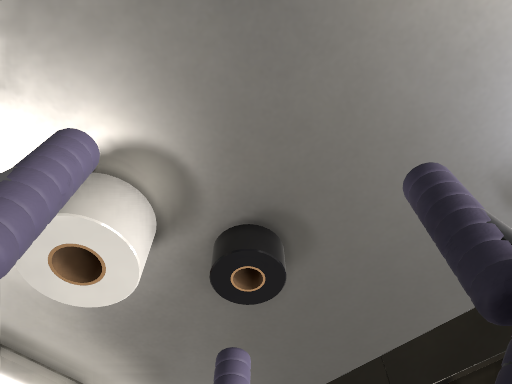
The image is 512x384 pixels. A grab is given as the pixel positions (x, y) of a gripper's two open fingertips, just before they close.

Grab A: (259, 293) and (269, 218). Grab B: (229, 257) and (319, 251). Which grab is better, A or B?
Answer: A

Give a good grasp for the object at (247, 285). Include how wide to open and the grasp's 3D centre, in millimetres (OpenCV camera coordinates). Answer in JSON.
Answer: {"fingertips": [[198, 257], [297, 258]], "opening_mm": 77, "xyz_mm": [-6, 51, 304]}

